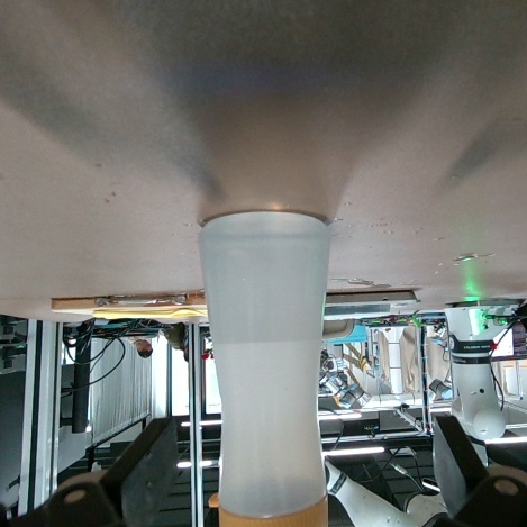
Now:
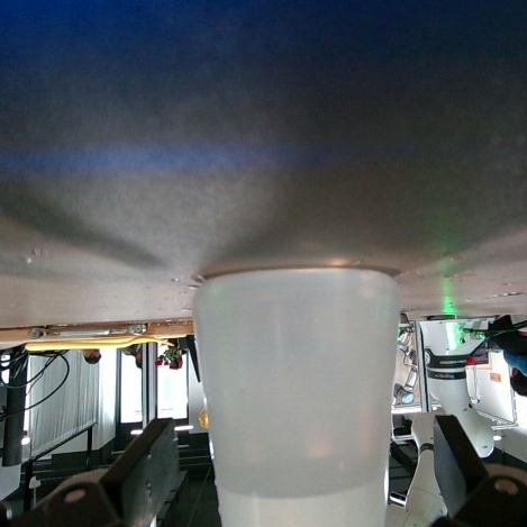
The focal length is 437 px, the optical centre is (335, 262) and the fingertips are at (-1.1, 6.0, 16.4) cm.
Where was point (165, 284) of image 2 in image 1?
[183, 231]
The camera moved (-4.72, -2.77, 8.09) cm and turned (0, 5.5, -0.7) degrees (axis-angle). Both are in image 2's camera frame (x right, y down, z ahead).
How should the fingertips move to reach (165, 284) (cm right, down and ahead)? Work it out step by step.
Match in image 1: (183, 231)
Lens distortion: small
Corrected for the turn = (183, 231) rotated by (0, -5.5, 0.7) degrees = (135, 228)
Disparity in y = 228 - 284 = -56 px
Pixels from centre = 228 - 262 = -34 px
Depth = (focal length * move down - pixels from centre * move ahead) / disparity = (437 * (-2.77) - (-34) * 8.09) / (-56) = (-1210.49 - (-275.06)) / (-56) = -935.43 / (-56) = 16.7 cm
Right of the camera = (x - centre x) * depth / focal length = (165 - 335) * 16.7 / 437 = -6.5 cm
Down from the camera = (y - centre y) * depth / focal length = (284 - 262) * 16.7 / 437 = 0.8 cm
From the fingertips = (right, down, depth) - fingertips = (-6.5, 0.8, 16.7) - (-1.1, 6.0, 16.4) = (-5.4, -5.2, 0.3) cm
Is that point where the fingertips would close? no
